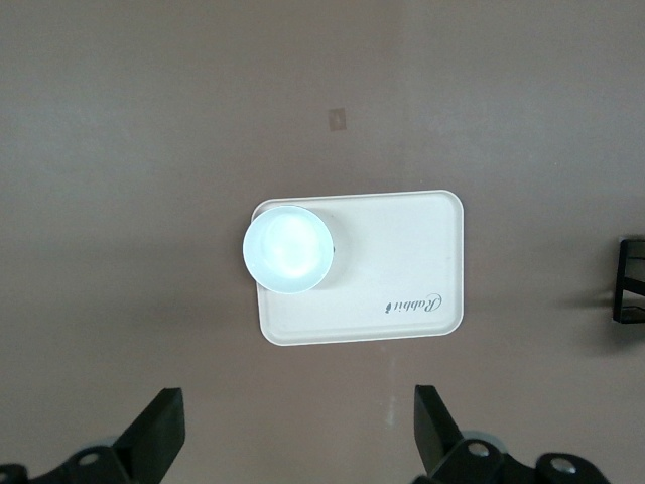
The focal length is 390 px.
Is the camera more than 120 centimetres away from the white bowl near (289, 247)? No
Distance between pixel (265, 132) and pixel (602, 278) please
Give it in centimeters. 55.3
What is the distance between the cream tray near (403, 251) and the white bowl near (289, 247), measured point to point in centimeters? 16.7
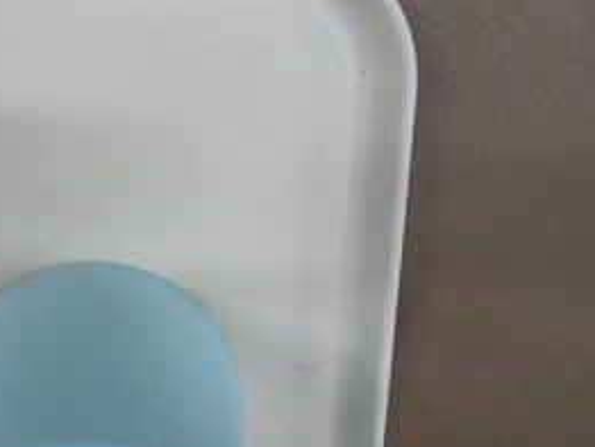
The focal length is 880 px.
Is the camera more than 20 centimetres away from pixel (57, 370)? No
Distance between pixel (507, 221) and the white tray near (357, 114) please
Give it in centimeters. 4.7
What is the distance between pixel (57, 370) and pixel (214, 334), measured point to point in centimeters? 5.6
